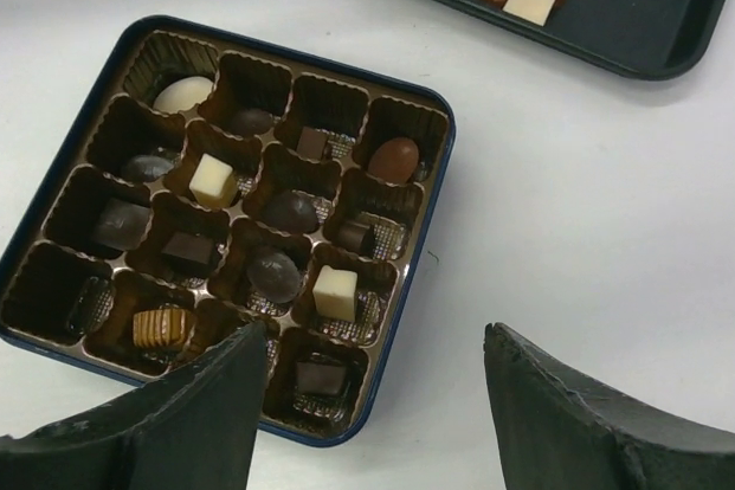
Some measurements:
> To centre the brown gridded liner in the photo, should the brown gridded liner be slid left or right, as seen from the camera?
right
> If the brown gridded liner tows the cream square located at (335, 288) behind it, which way is the pair heading in the image, right or left?
left
